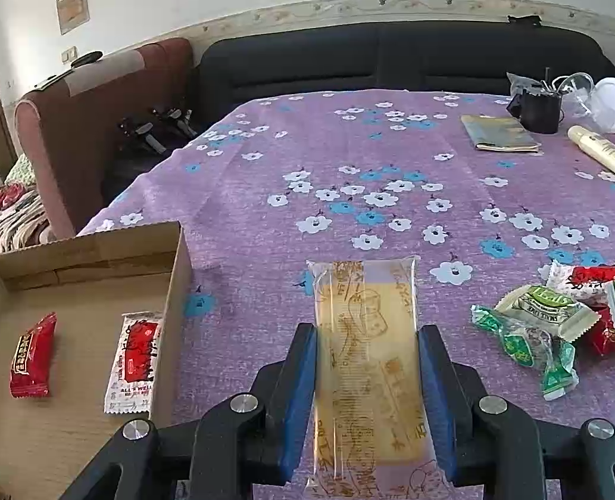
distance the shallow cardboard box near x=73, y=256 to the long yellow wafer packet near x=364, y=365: 25.0 cm.
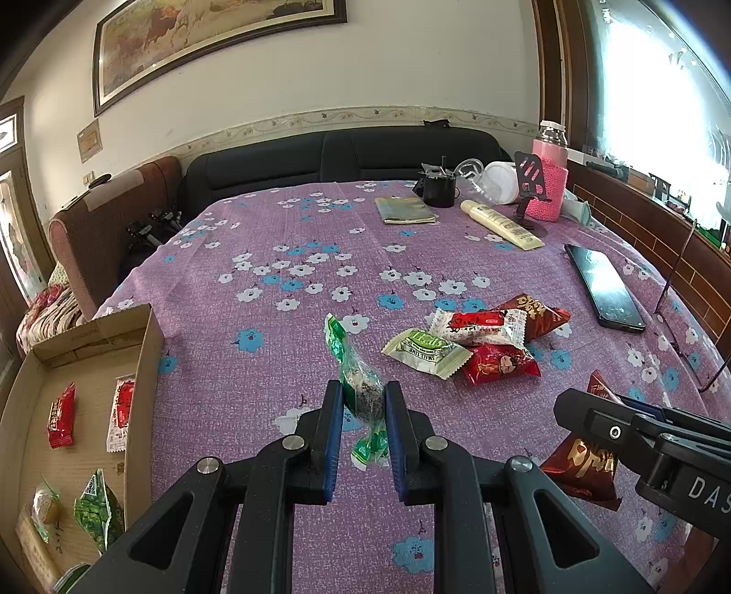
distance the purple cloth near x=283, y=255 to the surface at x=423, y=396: 23.6 cm.
